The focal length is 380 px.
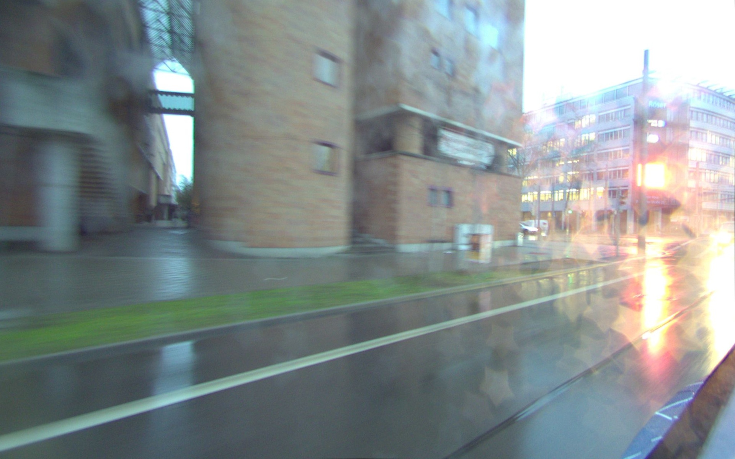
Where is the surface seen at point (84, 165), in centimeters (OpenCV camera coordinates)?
(-968, -202, 1325)

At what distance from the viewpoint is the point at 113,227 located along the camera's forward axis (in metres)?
17.4

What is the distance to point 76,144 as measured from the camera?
40.7ft

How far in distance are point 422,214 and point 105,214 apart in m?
14.1

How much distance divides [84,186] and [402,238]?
12972mm

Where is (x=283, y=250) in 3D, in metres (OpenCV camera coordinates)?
(-2.84, 0.89, 13.69)

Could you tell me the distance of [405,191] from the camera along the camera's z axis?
57.4 feet

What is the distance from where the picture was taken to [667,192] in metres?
61.1

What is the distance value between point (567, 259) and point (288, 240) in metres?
12.1

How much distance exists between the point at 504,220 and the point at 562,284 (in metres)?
14.2

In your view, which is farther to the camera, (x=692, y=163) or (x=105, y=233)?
(x=692, y=163)

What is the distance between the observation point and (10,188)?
12900 mm

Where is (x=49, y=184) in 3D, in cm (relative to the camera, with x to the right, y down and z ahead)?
(-920, -116, 1116)

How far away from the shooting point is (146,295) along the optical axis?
23.1ft

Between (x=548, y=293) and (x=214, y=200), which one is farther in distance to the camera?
(x=214, y=200)

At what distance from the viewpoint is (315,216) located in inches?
559

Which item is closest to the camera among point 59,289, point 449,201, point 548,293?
point 59,289

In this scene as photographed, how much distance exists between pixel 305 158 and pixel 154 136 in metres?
54.5

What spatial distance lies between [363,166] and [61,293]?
14068 mm

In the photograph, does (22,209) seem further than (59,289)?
Yes

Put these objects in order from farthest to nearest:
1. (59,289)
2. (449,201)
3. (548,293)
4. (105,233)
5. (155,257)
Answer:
(449,201), (105,233), (155,257), (548,293), (59,289)

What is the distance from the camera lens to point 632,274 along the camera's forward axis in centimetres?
1241

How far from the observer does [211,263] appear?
1125cm
